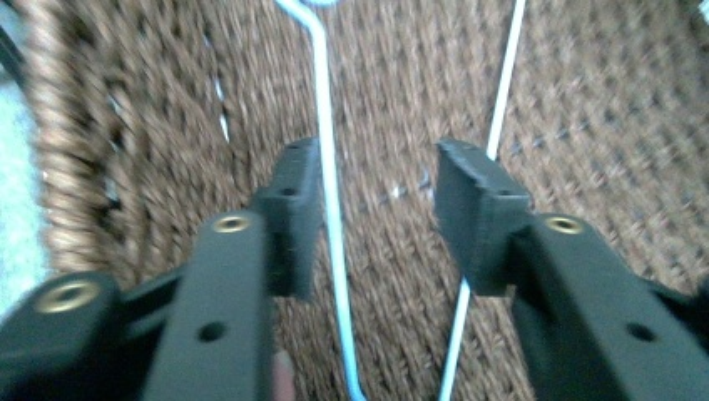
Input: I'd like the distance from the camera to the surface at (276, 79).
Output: About 19.4 centimetres from the camera.
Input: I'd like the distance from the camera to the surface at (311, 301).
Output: About 16.6 centimetres from the camera.
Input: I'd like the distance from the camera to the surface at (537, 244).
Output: About 7.2 centimetres from the camera.
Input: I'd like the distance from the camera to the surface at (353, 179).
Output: About 17.9 centimetres from the camera.
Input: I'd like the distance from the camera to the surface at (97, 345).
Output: About 5.2 centimetres from the camera.
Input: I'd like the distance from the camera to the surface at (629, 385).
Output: About 4.4 centimetres from the camera.
